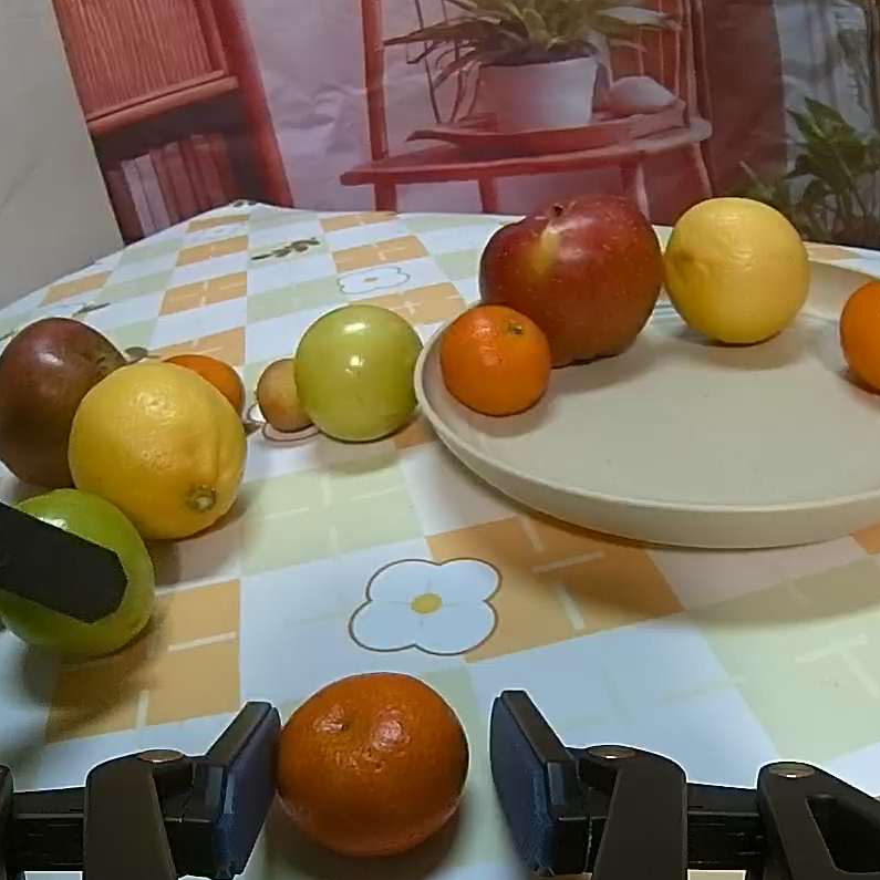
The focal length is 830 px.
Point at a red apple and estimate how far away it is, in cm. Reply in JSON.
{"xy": [580, 268], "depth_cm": 26.3}
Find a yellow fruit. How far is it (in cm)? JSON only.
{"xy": [156, 443], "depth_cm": 23.0}
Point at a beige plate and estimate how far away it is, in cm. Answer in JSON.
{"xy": [685, 437], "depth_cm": 24.6}
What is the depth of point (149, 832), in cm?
7.8
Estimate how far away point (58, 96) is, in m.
1.05
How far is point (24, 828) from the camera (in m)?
0.09
